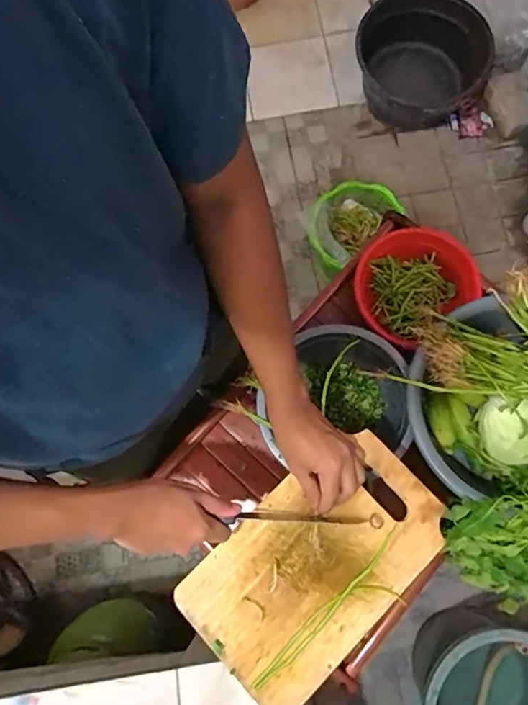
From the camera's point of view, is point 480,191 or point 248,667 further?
point 480,191

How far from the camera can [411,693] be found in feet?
3.818

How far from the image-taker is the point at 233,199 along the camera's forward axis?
38.2 cm

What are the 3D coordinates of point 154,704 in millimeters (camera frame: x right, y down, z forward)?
(-141, 459, 623)

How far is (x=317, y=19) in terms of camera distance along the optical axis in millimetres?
1674

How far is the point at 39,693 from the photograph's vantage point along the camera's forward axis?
2.116 feet

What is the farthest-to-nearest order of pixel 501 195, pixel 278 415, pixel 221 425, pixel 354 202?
pixel 501 195 → pixel 354 202 → pixel 221 425 → pixel 278 415

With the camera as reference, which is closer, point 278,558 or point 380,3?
point 278,558

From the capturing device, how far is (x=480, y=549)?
22.70 inches

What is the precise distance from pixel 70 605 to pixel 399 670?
0.878 metres

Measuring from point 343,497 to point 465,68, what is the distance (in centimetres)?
156.1

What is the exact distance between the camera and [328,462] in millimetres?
489

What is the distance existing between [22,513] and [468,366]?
1.714 ft

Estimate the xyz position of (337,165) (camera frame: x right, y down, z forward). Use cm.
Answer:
(24.7, -61.9, 151.9)

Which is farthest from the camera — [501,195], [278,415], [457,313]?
[501,195]

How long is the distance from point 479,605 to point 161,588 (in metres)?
0.824

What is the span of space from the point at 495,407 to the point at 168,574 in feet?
3.257

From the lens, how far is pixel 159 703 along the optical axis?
2.041 ft

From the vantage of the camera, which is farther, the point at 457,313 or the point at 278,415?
the point at 457,313

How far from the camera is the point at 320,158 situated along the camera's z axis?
1502 mm

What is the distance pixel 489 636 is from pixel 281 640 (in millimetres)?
658

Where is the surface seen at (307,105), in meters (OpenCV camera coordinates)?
(0.152, -0.847, 1.575)

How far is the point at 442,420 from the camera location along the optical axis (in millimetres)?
710
